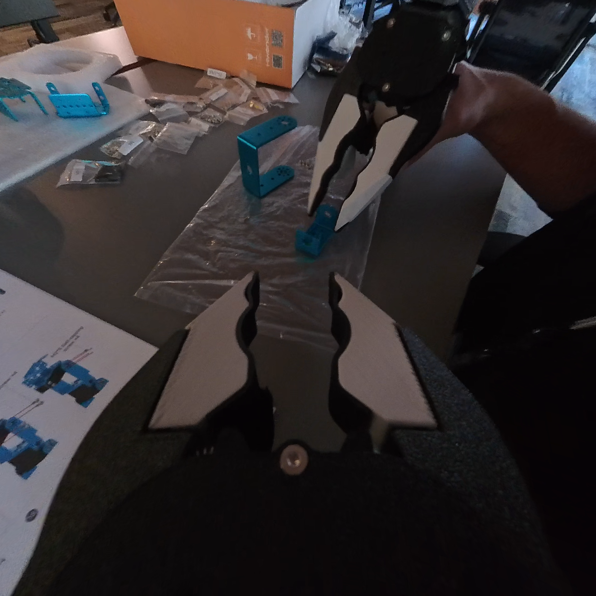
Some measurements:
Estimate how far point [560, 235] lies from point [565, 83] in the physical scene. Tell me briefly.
The direct distance between point [565, 83] and point [560, 235] works out to 416.5 cm.
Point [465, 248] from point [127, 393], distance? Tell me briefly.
As the crow flies, point [465, 248] to point [127, 393] is 29.9 cm.
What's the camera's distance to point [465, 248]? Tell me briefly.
Relative to the camera, point [465, 248] sits at a depth of 25.8 cm.
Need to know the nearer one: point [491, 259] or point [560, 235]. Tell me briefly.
Of point [491, 259] and point [560, 235], the camera is closer to point [560, 235].
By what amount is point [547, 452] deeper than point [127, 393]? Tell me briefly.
Point [547, 452] is farther from the camera than point [127, 393] by 9.1 cm.
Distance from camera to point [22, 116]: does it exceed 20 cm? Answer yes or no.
yes
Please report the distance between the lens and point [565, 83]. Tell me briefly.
The estimated depth of point [565, 83] from the camera is 263.3 cm.
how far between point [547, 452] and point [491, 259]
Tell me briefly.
Point [491, 259] lies at a distance from point [547, 452] of about 29.9 cm.
